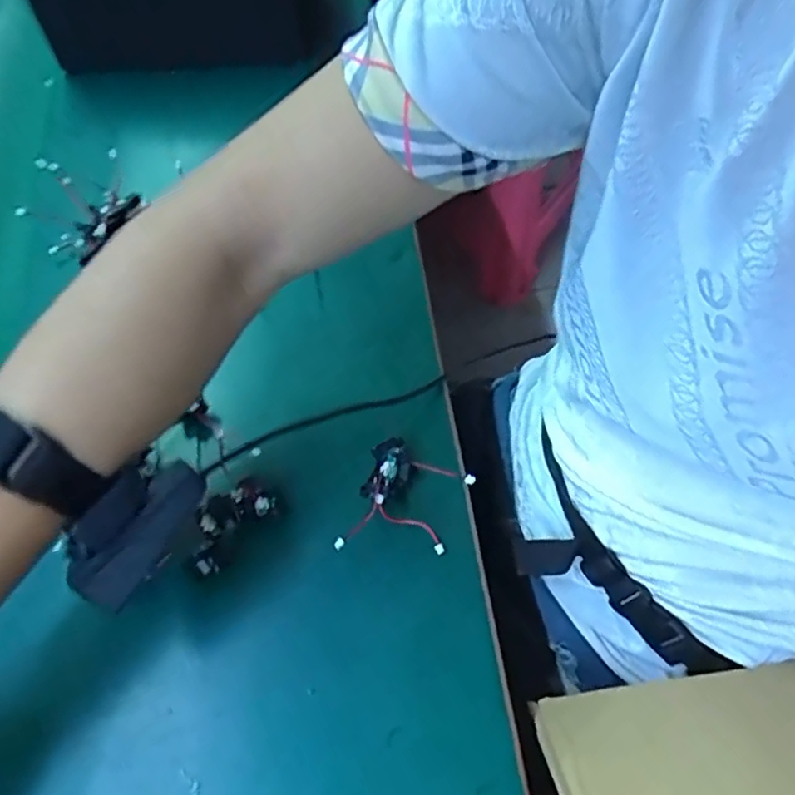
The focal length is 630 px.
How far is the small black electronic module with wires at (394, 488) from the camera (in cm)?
36.7
